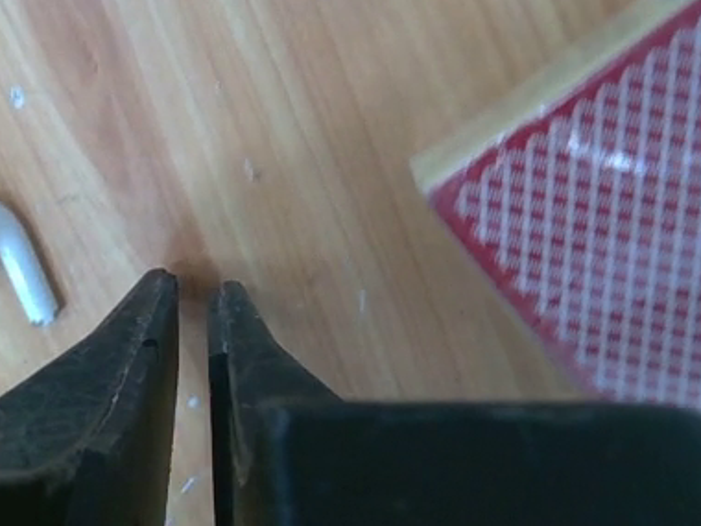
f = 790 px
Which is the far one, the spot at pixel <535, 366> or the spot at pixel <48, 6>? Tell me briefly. The farther one is the spot at pixel <535, 366>.
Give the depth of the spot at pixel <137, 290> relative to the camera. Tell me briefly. Roughly 13.3 centimetres from the viewpoint.
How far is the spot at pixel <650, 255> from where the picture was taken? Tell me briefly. I'd say 12.7 centimetres.
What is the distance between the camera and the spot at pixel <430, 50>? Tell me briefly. 13.5 centimetres or so.
